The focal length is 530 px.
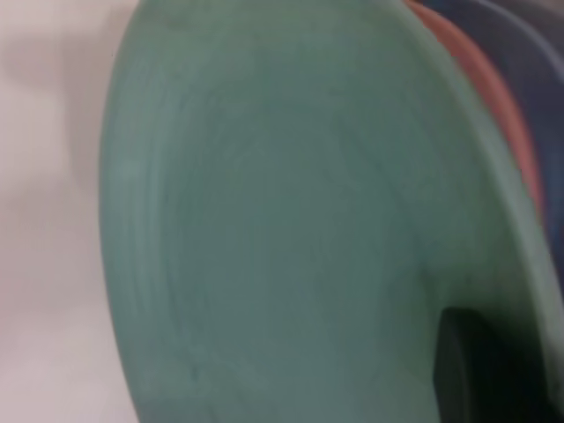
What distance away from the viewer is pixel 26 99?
0.30 metres

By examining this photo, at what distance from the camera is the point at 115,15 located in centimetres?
30.8

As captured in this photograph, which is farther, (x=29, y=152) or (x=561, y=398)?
(x=29, y=152)

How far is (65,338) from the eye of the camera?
349mm

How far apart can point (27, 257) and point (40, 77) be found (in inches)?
4.20

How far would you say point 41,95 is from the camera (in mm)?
303

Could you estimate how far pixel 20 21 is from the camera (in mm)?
289

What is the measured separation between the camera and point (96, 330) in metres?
0.36

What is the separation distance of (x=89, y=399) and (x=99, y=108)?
0.644 feet

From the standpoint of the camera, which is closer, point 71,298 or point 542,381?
point 542,381

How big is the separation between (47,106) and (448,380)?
27.2 cm

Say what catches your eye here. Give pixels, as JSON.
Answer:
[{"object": "green plate", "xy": [282, 229]}]

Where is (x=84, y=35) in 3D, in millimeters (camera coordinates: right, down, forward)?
(-109, -102, 304)

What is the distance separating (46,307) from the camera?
0.34 metres

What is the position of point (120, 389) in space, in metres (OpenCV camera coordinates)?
(-0.109, 0.121, 0.376)

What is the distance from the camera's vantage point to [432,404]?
0.15 m

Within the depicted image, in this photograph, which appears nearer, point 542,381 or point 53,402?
point 542,381

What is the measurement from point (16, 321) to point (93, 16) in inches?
7.40
